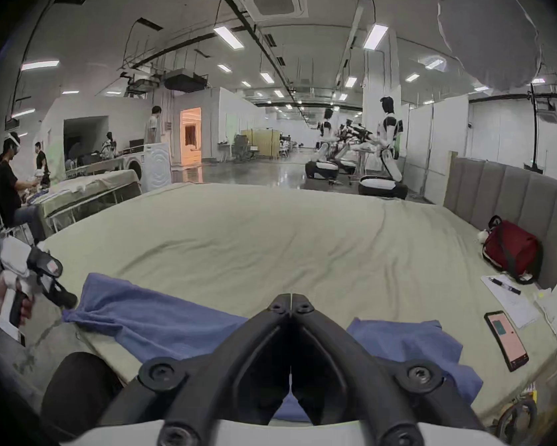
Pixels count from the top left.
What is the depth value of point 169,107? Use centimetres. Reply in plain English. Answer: The camera is 602 cm from point 169,107.
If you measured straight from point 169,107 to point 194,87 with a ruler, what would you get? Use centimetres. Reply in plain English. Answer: Close to 147 cm.
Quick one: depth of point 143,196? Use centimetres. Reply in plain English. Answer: Roughly 102 cm from the viewpoint.
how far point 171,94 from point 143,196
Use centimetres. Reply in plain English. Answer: I'd say 793 cm.
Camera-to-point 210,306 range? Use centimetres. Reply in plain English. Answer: Its depth is about 31 cm.
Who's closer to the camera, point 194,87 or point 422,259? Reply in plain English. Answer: Point 422,259, I think.
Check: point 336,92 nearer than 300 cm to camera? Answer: no
